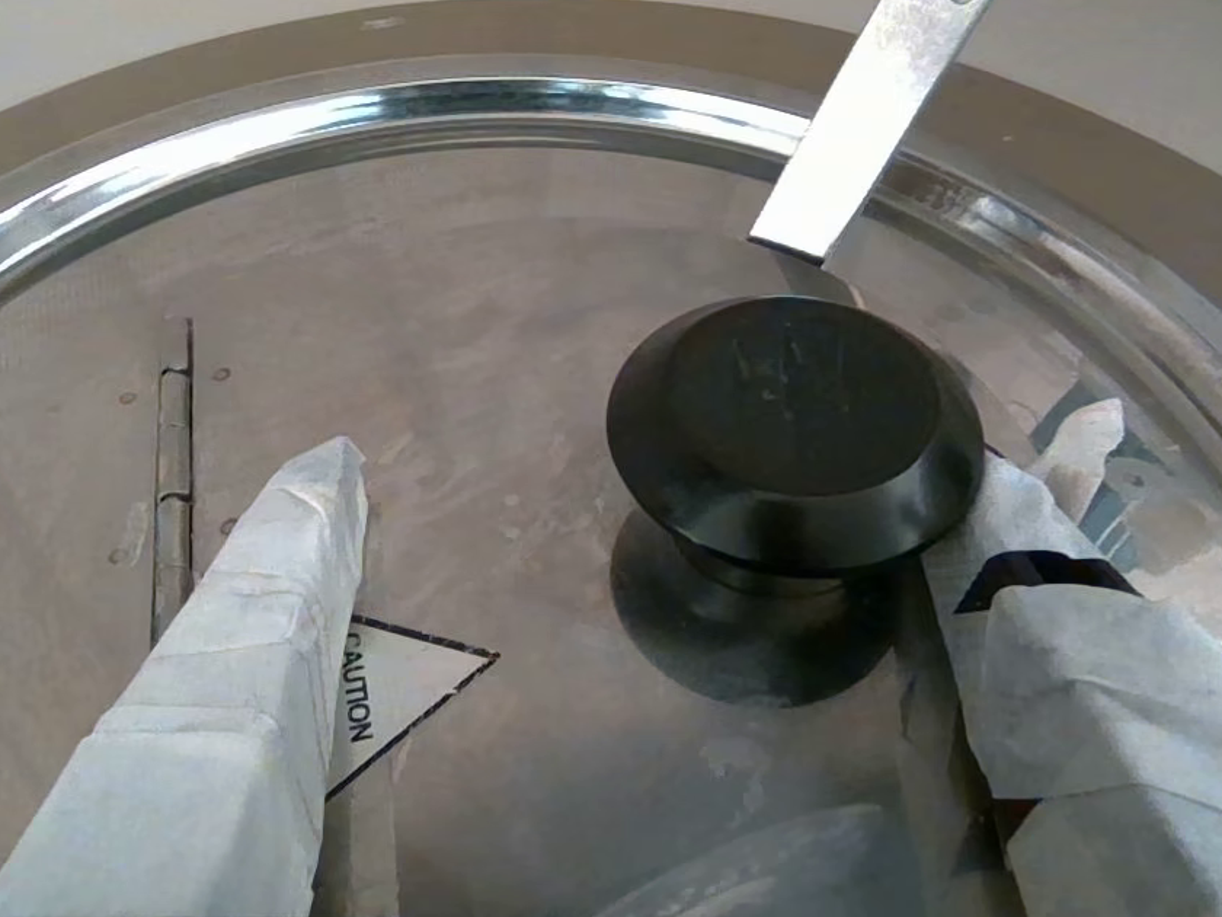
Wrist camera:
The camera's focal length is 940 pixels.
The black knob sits 0.10 m from the camera.
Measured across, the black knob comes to 0.04 m.
